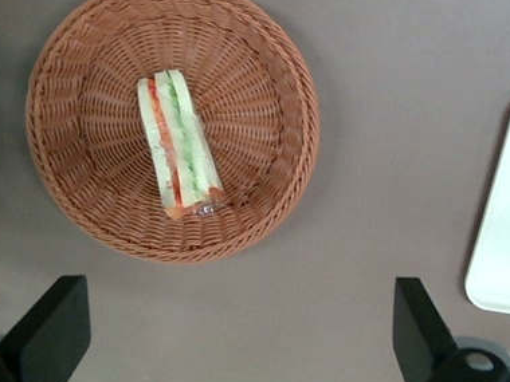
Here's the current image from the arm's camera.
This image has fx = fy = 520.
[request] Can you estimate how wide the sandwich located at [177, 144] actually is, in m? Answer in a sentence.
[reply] To grasp the sandwich located at [177, 144], the gripper must open about 0.051 m.
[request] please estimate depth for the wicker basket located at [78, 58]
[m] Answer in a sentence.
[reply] The z-distance from the camera to the wicker basket located at [78, 58] is 0.533 m.
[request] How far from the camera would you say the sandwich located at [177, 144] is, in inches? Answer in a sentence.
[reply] The range from the camera to the sandwich located at [177, 144] is 19.3 in.
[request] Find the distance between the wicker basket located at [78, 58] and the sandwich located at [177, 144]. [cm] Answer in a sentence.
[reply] Taking depth into account, the wicker basket located at [78, 58] and the sandwich located at [177, 144] are 14.7 cm apart.
